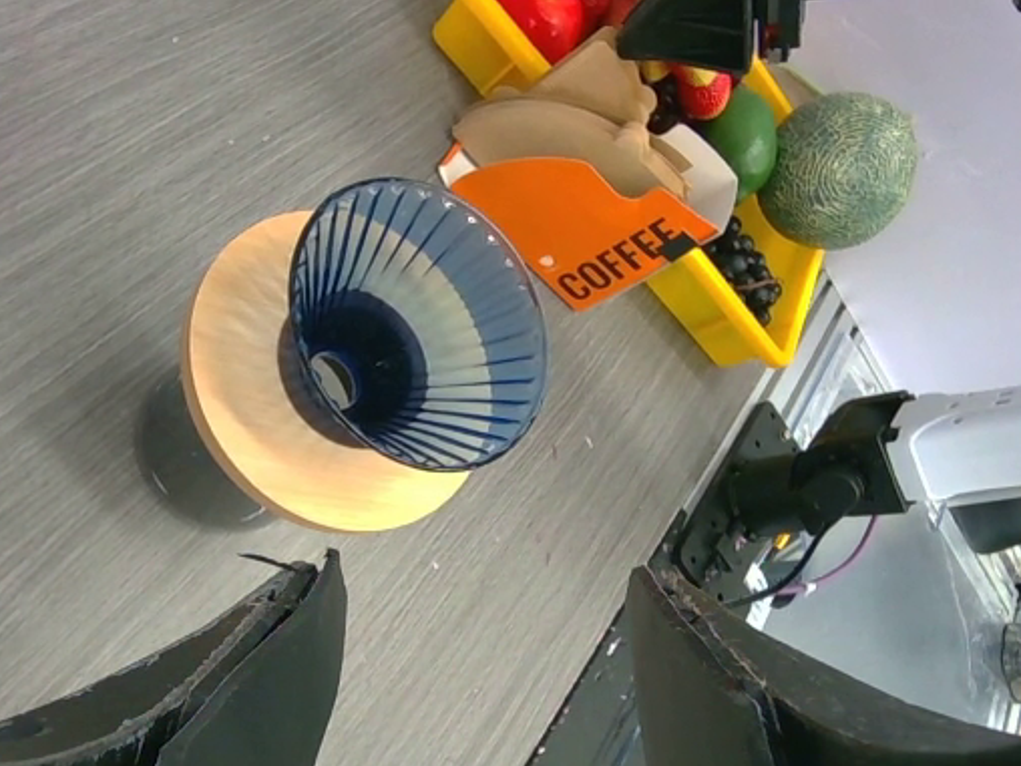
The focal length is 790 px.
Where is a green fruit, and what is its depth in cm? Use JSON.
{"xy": [837, 187], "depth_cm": 59.7}
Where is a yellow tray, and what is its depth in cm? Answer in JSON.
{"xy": [475, 33], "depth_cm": 50.4}
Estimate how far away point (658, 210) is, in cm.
47.1
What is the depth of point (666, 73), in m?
0.570
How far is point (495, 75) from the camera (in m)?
0.521
